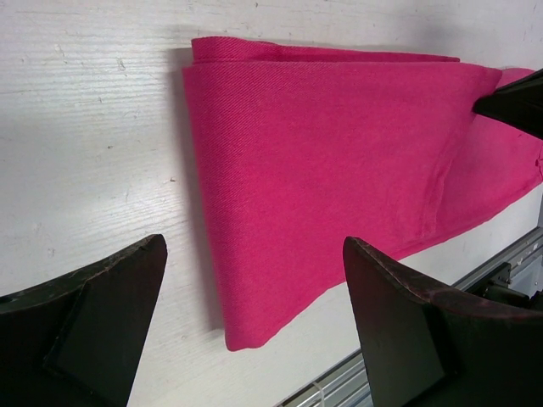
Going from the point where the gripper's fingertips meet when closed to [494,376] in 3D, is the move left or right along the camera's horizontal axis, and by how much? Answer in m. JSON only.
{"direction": "right", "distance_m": 0.044}

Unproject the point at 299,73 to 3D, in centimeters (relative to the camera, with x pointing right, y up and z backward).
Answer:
(2.5, 9.7, -24.2)

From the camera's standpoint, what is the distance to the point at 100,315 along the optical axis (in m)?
0.094

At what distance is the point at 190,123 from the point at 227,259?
0.100 meters

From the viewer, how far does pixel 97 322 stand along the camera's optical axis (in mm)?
92

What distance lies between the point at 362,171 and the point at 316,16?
143mm

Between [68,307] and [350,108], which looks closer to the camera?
[68,307]

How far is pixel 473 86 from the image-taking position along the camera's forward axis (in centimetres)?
34.6

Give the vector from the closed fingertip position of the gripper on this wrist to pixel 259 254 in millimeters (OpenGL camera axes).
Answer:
(1, -20, -107)

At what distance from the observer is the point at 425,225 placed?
1.353 ft

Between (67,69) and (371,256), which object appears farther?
(67,69)

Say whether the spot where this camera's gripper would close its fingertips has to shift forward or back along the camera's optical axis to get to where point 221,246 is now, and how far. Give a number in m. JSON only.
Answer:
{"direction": "forward", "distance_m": 0.093}

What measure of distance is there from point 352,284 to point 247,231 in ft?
0.398

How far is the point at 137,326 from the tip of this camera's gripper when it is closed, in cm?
5.7

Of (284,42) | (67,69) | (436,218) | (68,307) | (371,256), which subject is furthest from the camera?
(436,218)

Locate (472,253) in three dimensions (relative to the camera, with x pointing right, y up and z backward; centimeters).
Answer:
(34.9, -7.9, -55.6)

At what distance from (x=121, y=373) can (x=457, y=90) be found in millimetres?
380

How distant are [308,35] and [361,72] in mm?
55

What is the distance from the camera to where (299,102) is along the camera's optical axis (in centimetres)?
24.9

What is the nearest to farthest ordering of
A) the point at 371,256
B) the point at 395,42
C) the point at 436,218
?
the point at 371,256
the point at 395,42
the point at 436,218

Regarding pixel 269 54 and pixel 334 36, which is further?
pixel 334 36

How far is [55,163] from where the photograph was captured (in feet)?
0.651

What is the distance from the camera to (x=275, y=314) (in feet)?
0.925

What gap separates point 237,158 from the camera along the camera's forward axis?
22.7 centimetres

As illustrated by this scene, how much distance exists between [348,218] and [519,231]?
54.7 centimetres

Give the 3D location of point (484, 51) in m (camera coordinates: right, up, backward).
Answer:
(0.294, 0.209, -0.442)

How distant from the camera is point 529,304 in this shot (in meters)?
0.536
